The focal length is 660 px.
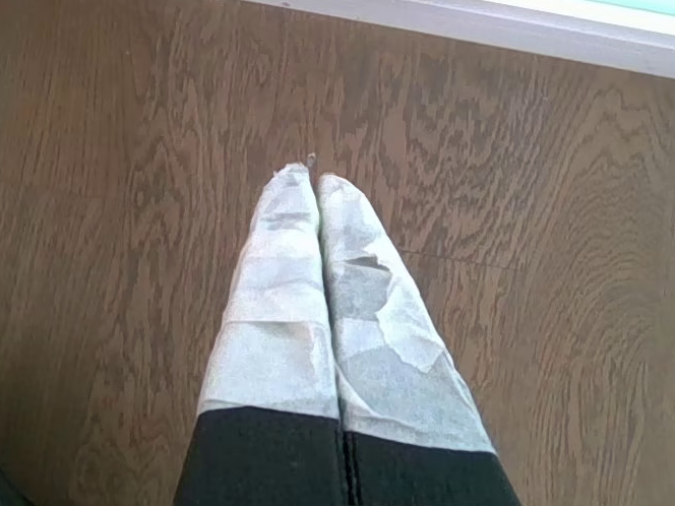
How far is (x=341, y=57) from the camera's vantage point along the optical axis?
64.1 centimetres

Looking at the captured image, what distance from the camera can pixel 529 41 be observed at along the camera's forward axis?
2.156 ft

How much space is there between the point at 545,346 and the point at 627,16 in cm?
30.9

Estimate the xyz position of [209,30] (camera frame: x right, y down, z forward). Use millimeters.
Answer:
(-125, -218, 623)

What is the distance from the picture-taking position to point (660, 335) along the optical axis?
676mm

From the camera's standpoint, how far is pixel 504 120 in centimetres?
66.3

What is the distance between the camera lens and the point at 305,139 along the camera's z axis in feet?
2.068

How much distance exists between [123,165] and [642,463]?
56.8 centimetres

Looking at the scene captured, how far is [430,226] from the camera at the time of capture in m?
0.645

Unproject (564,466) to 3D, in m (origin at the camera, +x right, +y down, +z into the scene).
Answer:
(0.210, 0.200, 0.651)

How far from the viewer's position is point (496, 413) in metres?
0.646

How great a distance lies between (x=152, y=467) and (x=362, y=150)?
35.6cm

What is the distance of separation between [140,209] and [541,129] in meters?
0.398

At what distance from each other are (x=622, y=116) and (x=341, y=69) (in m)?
0.284

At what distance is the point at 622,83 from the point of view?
685mm

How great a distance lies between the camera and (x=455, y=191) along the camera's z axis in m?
0.651

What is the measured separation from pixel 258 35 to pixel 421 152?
0.197m

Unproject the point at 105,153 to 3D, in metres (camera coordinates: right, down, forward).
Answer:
(-0.221, -0.094, 0.599)
